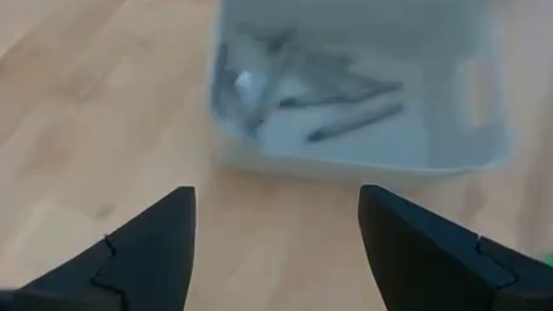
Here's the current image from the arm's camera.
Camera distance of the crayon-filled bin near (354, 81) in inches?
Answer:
approximately 14.0 inches
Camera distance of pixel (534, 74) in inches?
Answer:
approximately 16.1 inches
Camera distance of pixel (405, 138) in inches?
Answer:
approximately 13.7 inches
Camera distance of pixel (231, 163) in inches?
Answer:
approximately 11.7 inches
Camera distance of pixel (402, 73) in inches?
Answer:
approximately 14.6 inches
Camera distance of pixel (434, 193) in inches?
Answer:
approximately 13.4 inches
